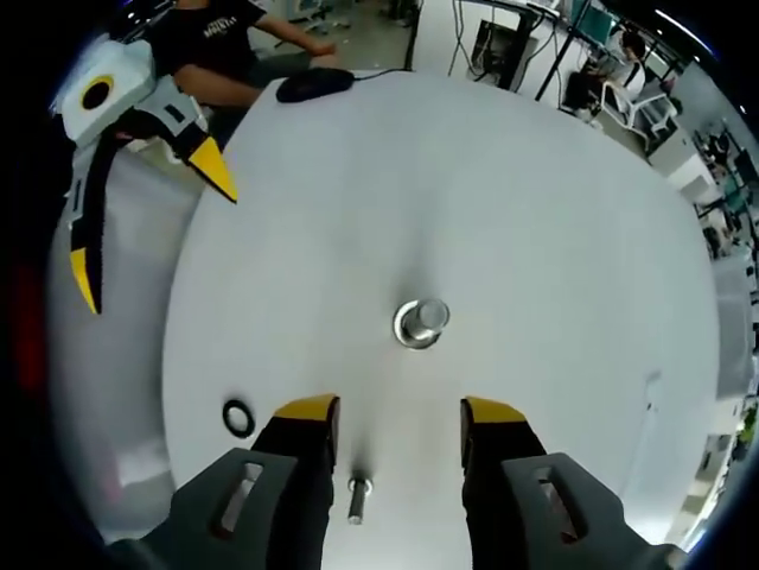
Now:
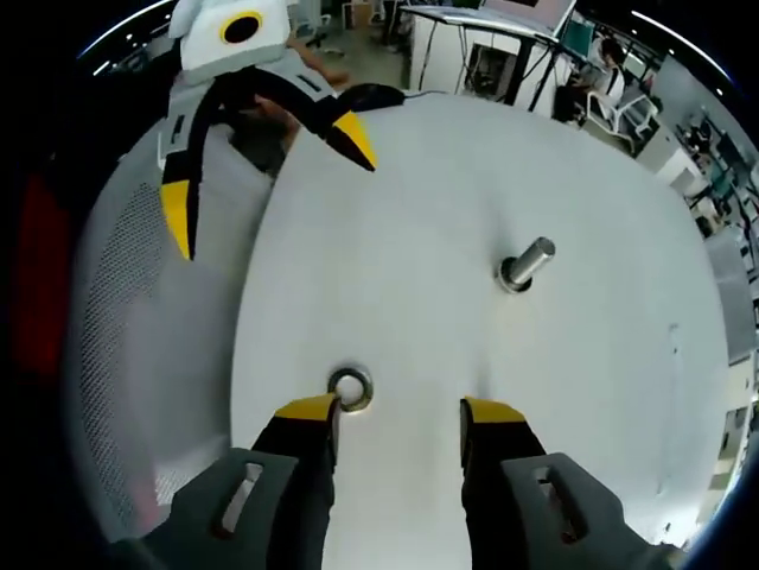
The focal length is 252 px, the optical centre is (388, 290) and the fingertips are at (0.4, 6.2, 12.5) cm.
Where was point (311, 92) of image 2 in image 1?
[173, 124]
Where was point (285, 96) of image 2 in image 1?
[159, 130]
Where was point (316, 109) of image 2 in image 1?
[178, 143]
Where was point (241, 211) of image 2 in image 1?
[167, 229]
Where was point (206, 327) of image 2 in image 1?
[140, 340]
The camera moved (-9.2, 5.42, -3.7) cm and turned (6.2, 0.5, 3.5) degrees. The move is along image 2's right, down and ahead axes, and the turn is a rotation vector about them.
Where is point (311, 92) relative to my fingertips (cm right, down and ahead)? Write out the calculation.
Match in image 1: (173, 124)
Lens distortion: too large to triangulate
Depth by eye ≈ 13.7 cm
Right of the camera ≈ -5.7 cm
Down from the camera ≈ -14.6 cm
Offset = (right, down, depth) - fingertips = (-5.7, -14.6, 13.7) - (0.4, 6.2, 12.5) = (-6.1, -20.8, 1.2) cm
Between the fingers? no
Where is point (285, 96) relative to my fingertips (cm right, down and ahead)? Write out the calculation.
Match in image 1: (159, 130)
Lens distortion: too large to triangulate
Depth by eye ≈ 13.7 cm
Right of the camera ≈ -7.8 cm
Down from the camera ≈ -14.6 cm
Offset = (right, down, depth) - fingertips = (-7.8, -14.6, 13.7) - (0.4, 6.2, 12.5) = (-8.2, -20.8, 1.2) cm
Between the fingers? no
